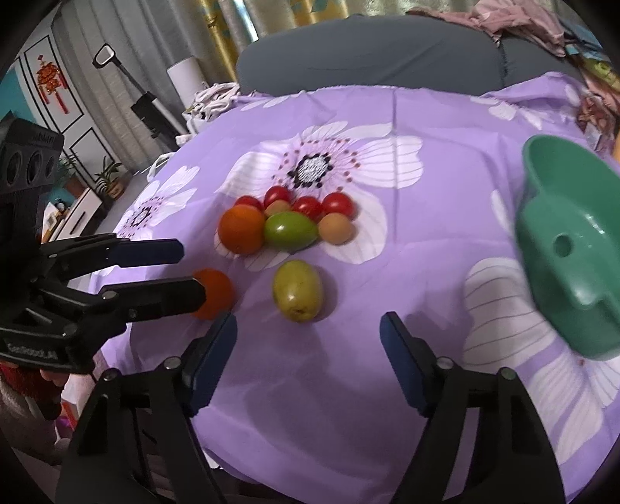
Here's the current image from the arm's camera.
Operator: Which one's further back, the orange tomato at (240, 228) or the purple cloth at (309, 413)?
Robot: The orange tomato
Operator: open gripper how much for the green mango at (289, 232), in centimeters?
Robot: 4.5 cm
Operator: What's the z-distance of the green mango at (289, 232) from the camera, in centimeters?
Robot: 19.0 cm
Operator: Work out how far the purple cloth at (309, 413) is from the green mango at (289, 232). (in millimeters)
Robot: 133 mm
